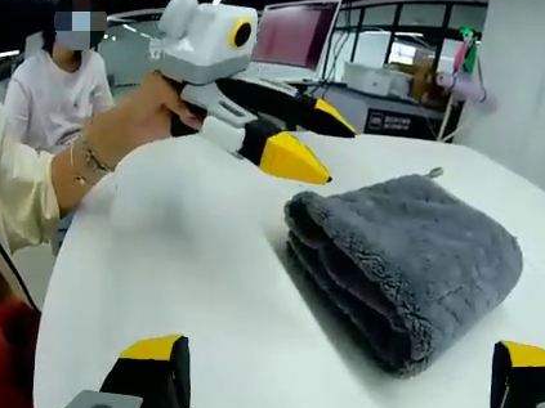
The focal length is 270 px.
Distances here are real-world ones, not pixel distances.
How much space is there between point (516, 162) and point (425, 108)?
3.259 feet

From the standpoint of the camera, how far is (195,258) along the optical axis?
0.25 meters

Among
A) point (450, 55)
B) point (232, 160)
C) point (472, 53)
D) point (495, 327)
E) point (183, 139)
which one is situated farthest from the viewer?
point (450, 55)

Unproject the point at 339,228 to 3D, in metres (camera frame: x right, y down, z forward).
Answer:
(0.050, 0.018, 0.200)

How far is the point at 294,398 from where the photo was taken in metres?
0.14

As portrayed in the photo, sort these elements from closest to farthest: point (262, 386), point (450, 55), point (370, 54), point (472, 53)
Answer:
point (262, 386)
point (472, 53)
point (450, 55)
point (370, 54)

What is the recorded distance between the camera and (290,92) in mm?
257

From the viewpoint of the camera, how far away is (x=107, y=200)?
33.0 cm

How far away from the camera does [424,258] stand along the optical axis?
157mm

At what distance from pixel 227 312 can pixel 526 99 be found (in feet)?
8.90

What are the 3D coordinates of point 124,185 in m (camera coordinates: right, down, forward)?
(-0.225, -0.029, 0.366)

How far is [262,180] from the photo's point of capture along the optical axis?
0.40 metres

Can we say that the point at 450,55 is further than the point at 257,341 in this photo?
Yes

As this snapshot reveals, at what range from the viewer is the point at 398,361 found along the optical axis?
0.448 feet

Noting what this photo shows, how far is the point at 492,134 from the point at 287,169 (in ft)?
8.62

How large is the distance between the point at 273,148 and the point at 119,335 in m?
0.18

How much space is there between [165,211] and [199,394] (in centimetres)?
22.3

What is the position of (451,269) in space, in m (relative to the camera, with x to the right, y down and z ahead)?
(0.115, 0.043, 0.146)

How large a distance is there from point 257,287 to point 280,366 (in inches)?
2.96

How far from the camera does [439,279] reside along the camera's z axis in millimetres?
139

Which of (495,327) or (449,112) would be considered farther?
(449,112)

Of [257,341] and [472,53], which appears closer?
[257,341]

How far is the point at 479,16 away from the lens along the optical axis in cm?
202.0
